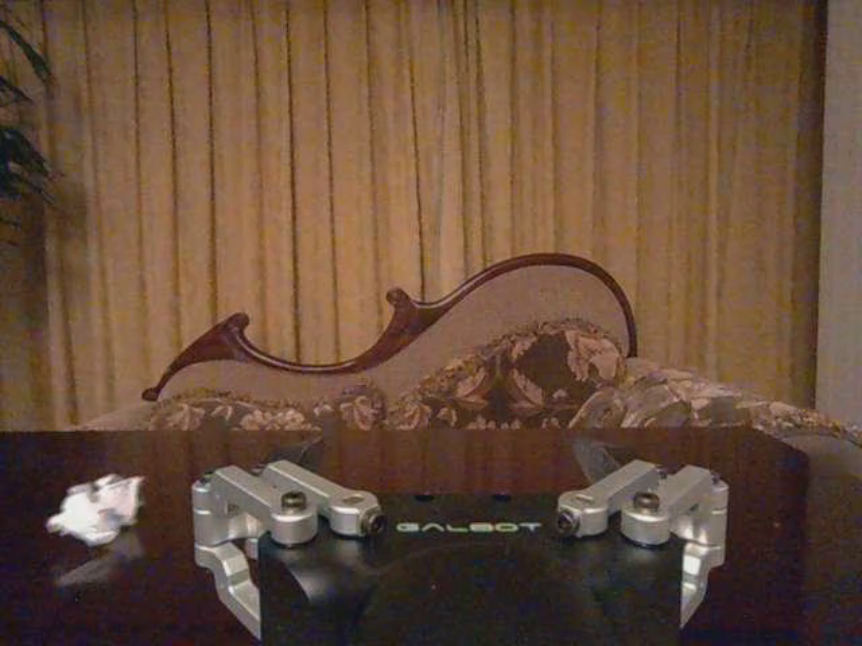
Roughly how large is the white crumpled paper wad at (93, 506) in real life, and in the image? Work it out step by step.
True span: about 5.0 cm
Endpoints: (88, 545), (98, 479)
Span in the image = sqrt((98 - 88)^2 + (545 - 479)^2) = 67 px
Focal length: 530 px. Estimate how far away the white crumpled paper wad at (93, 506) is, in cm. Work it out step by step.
Distance from the camera = focal length * true span / span in the image = 530 * 5.0 / 67 = 39.6 cm
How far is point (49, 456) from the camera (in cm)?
56.0
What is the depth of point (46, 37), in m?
2.283
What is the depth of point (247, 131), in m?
2.287
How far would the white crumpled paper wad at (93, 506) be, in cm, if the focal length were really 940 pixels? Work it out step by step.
Distance from the camera = focal length * true span / span in the image = 940 * 5.0 / 67 = 70.1 cm
